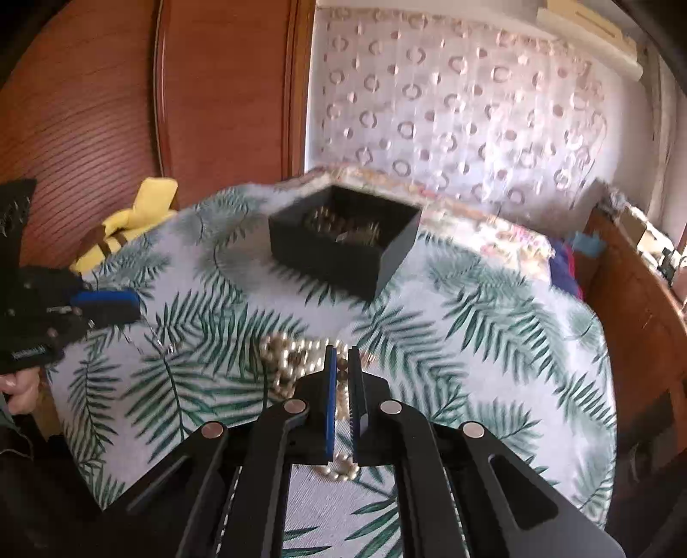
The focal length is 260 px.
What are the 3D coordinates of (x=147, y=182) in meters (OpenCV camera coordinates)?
(-0.472, -0.259, 0.471)

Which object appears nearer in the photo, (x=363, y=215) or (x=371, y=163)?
(x=363, y=215)

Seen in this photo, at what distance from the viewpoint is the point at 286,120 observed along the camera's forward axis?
1.153 m

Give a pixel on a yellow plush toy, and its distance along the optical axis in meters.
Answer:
(129, 219), 0.480 meters

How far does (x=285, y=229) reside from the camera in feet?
0.831

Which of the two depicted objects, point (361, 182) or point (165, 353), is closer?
point (165, 353)

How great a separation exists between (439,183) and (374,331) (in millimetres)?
1985

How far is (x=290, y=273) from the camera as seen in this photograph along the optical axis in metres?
0.279

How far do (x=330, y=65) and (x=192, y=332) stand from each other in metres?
2.352

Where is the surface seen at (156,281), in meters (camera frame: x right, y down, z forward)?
(-0.219, -0.009, 0.256)

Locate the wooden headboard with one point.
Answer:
(129, 107)

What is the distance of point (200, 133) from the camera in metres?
0.776

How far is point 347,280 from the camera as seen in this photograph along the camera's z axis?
248 millimetres

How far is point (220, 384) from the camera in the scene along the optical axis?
17.6cm

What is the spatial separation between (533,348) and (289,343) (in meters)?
0.236

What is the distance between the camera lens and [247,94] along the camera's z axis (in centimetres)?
86.3

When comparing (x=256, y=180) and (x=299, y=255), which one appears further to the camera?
(x=256, y=180)

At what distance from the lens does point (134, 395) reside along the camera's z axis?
154 millimetres

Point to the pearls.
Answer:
(292, 356)

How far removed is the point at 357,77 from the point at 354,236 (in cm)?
208.0
